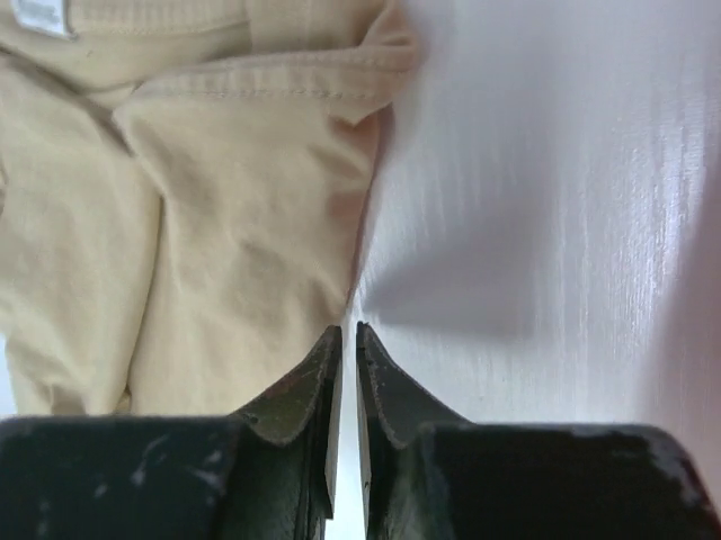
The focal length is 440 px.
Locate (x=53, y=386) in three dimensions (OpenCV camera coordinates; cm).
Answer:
(-17.6, 6.5, 25.0)

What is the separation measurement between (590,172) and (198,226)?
0.124m

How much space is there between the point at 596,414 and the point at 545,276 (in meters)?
0.046

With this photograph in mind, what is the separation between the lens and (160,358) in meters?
0.209

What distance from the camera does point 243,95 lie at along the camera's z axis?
0.129 metres

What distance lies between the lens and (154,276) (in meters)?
0.189

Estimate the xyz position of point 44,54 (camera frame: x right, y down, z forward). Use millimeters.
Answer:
(-118, -82, 163)

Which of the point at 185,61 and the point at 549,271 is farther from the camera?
the point at 185,61

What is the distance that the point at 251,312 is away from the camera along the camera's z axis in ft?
0.530

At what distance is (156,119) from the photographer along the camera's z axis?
5.72 inches

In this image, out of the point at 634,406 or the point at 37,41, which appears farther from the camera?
the point at 37,41

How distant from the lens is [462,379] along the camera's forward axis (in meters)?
0.145

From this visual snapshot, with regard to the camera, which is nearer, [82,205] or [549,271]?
[549,271]

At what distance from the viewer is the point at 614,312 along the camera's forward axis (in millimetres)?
116

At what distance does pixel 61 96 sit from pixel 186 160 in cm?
6.5

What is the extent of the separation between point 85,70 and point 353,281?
12.5 cm

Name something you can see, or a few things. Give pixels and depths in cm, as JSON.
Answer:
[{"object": "tan cloth", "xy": [168, 249], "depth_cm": 17.8}]

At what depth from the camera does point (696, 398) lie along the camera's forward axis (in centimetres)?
11.5
